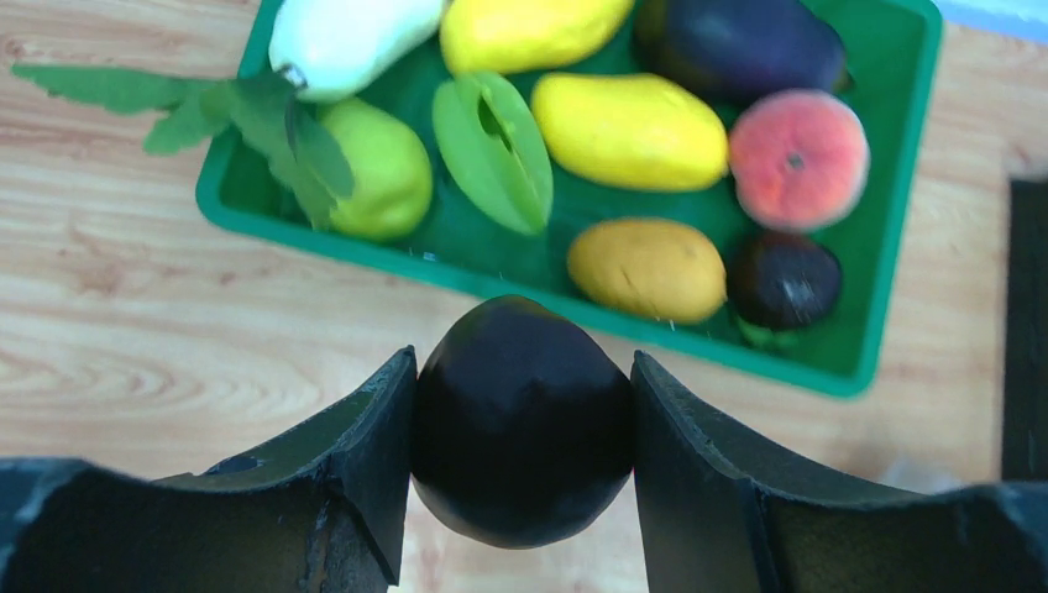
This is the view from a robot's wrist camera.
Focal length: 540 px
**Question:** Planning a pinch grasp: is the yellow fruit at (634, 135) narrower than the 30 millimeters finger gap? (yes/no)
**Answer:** no

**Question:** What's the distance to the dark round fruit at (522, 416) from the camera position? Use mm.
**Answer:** 115 millimeters

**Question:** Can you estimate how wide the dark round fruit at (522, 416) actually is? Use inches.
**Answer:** 2.2 inches

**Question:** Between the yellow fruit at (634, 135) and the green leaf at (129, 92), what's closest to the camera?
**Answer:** the green leaf

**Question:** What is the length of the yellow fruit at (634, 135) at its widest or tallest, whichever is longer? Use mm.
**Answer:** 107 millimeters

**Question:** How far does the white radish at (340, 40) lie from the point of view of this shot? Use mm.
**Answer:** 254 millimeters

